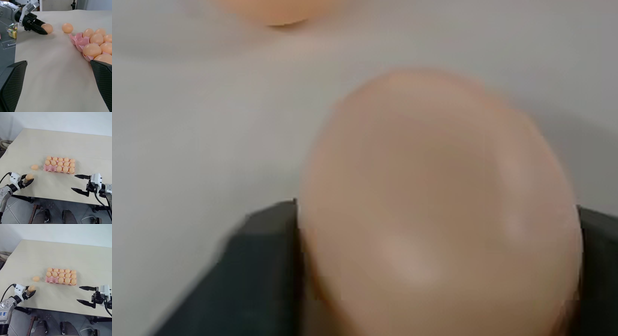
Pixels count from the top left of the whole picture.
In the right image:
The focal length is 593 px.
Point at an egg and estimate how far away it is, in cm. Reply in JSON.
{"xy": [438, 228], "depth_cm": 7.8}
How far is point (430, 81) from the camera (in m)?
0.092
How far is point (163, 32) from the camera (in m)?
0.148
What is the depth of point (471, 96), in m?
0.091
